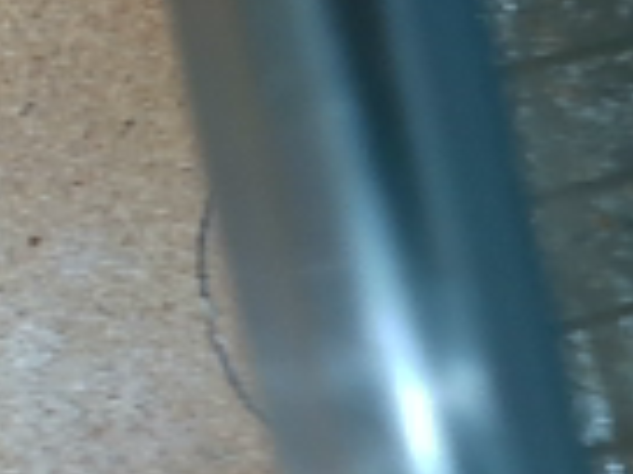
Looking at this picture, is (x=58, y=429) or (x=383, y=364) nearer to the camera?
(x=383, y=364)

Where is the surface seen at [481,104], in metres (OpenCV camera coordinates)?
(0.008, -0.006, 0.067)

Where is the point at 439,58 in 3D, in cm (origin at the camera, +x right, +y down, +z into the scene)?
(0.6, -0.8, 6.6)

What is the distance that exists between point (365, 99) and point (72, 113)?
25.8cm

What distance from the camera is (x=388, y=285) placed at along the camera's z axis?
6.7 cm

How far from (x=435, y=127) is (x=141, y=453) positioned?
269 mm

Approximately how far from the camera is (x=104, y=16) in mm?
316

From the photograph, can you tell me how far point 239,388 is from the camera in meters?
0.327

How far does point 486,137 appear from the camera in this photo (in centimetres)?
6.7

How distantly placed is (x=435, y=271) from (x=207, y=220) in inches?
10.17

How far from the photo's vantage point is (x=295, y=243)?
70 mm

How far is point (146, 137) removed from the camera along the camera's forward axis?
31.9 centimetres

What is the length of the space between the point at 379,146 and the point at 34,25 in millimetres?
260

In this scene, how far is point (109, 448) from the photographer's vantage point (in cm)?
32.5

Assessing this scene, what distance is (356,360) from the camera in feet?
0.224

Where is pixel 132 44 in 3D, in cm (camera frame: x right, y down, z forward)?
(-4.0, -4.3, 31.7)

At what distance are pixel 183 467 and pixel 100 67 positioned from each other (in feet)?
0.301

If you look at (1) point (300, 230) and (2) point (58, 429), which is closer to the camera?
(1) point (300, 230)

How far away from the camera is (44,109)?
12.45 inches
